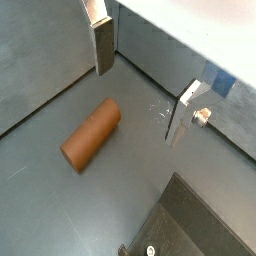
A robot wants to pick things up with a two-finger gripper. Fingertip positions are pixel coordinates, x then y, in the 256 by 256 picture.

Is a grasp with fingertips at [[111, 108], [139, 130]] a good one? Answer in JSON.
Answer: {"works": false, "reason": "slips"}

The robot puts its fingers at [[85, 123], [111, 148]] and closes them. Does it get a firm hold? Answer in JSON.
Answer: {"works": true}

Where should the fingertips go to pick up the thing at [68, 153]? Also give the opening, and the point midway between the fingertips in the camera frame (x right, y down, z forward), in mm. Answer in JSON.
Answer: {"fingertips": [[72, 128], [97, 178]], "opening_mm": 88, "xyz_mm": [-67, 27, 256]}

